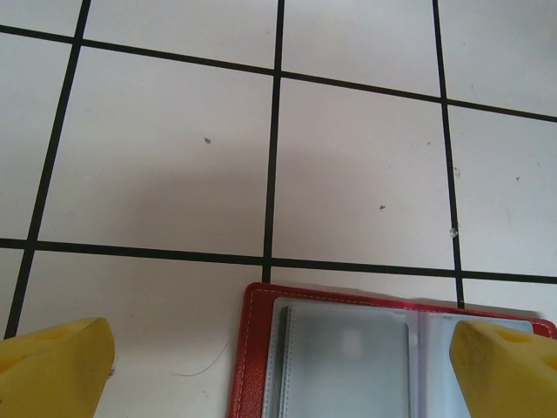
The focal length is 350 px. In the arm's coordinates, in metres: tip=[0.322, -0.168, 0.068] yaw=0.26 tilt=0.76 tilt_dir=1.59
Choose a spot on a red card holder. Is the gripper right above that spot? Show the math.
Red card holder: pixel (259, 295)
Going straight down, the gripper lands at: (250, 324)
Error right in the image: about 0.003 m
Error up in the image: about 0.013 m
Image right, in the arm's axes = (cos(yaw), sin(yaw)) = (cos(0.26), sin(0.26)) = (0.966, 0.257)
Image up, in the arm's axes = (-sin(yaw), cos(yaw)) = (-0.257, 0.966)
Move = error right * image right + error up * image up = 0.003 * (0.966, 0.257) + 0.013 * (-0.257, 0.966) = (0.000, 0.013) m
Target = tip + move = (0.322, -0.168) + (0.000, 0.013) = (0.322, -0.155) m
Length of the move = sqrt(0.000^2 + 0.013^2) = 0.013 m
Lined up (within 0.02 m)? 0.013 < 0.02, so yes
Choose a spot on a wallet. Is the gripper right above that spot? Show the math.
Wallet: pixel (324, 354)
Going straight down, the gripper lands at: (250, 324)
Error right in the image: about 0.033 m
Error up in the image: about -0.013 m
Image right, in the arm's axes = (cos(yaw), sin(yaw)) = (cos(0.26), sin(0.26)) = (0.966, 0.257)
Image up, in the arm's axes = (-sin(yaw), cos(yaw)) = (-0.257, 0.966)
Move = error right * image right + error up * image up = 0.033 * (0.966, 0.257) + (-0.013) * (-0.257, 0.966) = (0.035, -0.004) m
Target = tip + move = (0.322, -0.168) + (0.035, -0.004) = (0.357, -0.172) m
Length of the move = sqrt(0.035^2 + (-0.004)^2) = 0.035 m
Lined up (within 0.02 m)? 0.035 >= 0.02, so no
